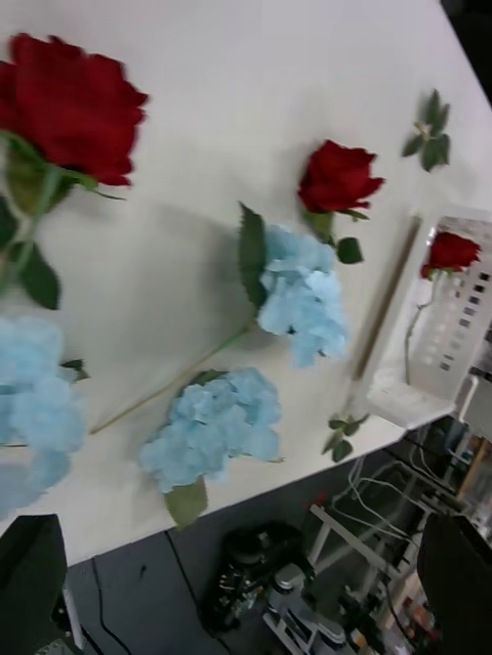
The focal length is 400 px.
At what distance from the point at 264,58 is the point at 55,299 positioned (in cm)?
27.6

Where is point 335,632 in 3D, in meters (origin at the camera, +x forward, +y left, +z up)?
(1.932, -0.446, -1.489)

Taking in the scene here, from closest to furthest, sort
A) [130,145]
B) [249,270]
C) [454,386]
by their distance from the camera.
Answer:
[130,145]
[249,270]
[454,386]

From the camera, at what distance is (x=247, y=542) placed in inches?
83.89

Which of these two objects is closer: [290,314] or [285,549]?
[290,314]

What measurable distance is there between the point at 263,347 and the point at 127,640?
2.095 meters

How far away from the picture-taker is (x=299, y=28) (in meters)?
0.366

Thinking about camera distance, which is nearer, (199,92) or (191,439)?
(199,92)

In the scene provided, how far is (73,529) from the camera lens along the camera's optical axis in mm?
408

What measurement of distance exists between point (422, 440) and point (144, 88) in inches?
173.32

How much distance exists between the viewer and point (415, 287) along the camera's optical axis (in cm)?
73.8

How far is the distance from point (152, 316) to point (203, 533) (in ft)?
6.294

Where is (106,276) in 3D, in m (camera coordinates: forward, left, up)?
(0.330, 0.113, 0.042)

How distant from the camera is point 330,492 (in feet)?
9.554

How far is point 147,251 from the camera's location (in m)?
0.347

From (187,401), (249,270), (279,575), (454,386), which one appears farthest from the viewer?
(279,575)

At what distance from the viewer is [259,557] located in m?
2.095

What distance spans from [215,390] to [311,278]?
166 millimetres

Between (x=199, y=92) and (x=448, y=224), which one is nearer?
(x=199, y=92)

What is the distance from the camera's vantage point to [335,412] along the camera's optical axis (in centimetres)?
73.6

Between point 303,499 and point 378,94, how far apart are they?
259.7cm

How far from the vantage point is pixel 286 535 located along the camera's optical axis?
2.385m

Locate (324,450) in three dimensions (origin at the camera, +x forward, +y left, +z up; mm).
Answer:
(767, -154, -236)
